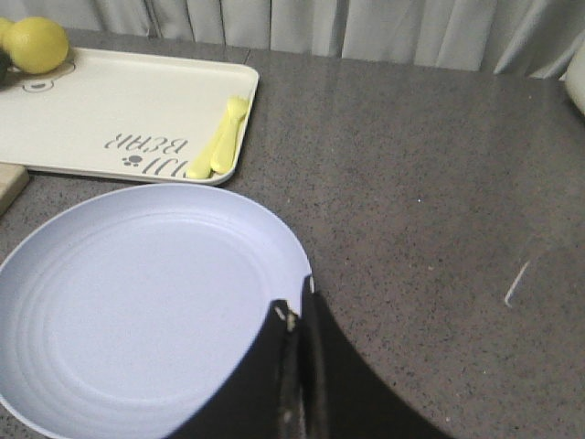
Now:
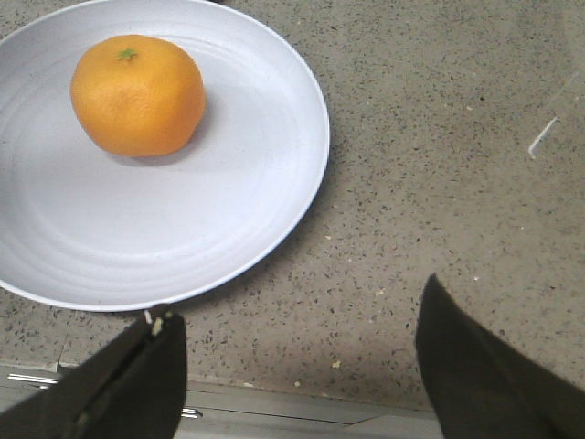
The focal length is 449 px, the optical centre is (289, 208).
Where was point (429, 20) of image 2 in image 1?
[392, 198]
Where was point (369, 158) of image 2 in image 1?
[349, 310]
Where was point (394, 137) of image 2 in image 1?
[369, 292]
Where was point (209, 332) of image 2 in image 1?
out of view
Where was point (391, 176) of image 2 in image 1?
[368, 326]
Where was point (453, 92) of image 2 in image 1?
[416, 255]
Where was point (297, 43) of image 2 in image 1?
[287, 216]
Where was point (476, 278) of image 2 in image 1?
[448, 419]
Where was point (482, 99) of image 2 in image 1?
[440, 260]
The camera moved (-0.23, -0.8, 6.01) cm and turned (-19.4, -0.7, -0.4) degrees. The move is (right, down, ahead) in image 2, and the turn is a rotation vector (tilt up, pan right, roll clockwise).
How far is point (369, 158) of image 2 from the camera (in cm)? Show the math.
In image 1: (349, 310)
Lens distortion: small
With the camera's turn undone = (349, 310) rotated by (19.4, 0.7, 0.4) degrees = (353, 157)
Parallax in x = 353 - 369 = -16 px
Pixels from centre = 353 - 289 = 64 px
Depth = (focal length * move right - pixels from centre * move ahead) / parallax = (449 * (-0.23) - 64 * 6.01) / (-16) = (-103.27 - 384.64) / (-16) = -487.91 / (-16) = 30.5 cm
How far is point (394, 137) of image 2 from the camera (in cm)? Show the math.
In image 1: (369, 292)
Lens distortion: small
With the camera's turn undone = (369, 292) rotated by (19.4, 0.7, 0.4) degrees = (374, 139)
Parallax in x = 374 - 394 = -20 px
Pixels from centre = 374 - 289 = 85 px
Depth = (focal length * move right - pixels from centre * move ahead) / parallax = (449 * (-0.23) - 85 * 6.01) / (-20) = (-103.27 - 510.85) / (-20) = -614.12 / (-20) = 30.7 cm
